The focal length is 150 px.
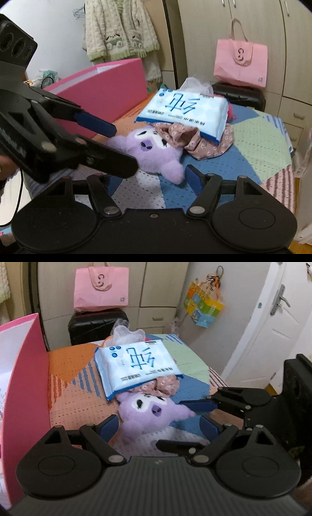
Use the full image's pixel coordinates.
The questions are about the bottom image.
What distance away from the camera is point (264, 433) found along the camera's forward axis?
0.235 ft

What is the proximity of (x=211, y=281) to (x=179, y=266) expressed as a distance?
33.3 centimetres

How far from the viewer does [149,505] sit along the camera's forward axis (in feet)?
0.111

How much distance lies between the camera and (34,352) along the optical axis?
146 mm

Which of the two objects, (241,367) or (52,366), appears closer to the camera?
(52,366)

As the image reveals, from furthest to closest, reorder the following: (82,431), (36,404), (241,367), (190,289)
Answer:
(241,367)
(190,289)
(36,404)
(82,431)

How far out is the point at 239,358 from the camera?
79.4 cm

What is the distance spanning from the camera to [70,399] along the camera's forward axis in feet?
0.653

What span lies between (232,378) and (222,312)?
473 mm

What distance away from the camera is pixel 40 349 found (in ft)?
0.594

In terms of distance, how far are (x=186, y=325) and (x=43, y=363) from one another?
3.511ft

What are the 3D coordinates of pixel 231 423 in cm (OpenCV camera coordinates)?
(12.9, 7.0, 22.5)

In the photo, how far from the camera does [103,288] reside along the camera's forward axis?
641mm

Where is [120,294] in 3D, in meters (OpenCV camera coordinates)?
(-0.207, -0.494, 0.698)

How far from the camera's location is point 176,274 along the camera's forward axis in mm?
863

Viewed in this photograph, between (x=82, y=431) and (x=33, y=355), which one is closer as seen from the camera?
(x=82, y=431)

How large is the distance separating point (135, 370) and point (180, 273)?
1.072 meters
